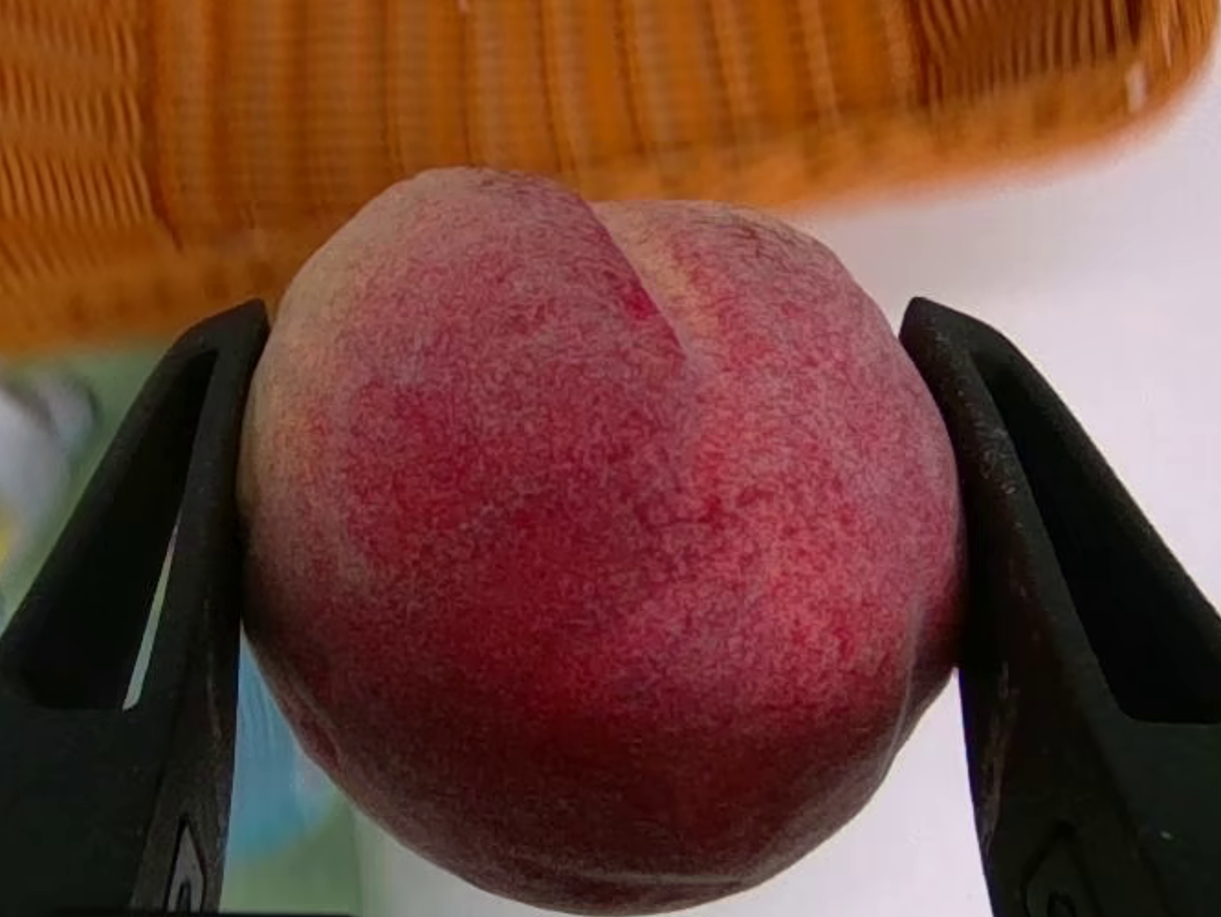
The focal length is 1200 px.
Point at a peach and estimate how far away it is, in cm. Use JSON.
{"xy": [600, 461], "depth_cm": 9.2}
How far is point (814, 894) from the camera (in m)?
0.292
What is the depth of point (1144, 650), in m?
0.095
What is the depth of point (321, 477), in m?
0.100
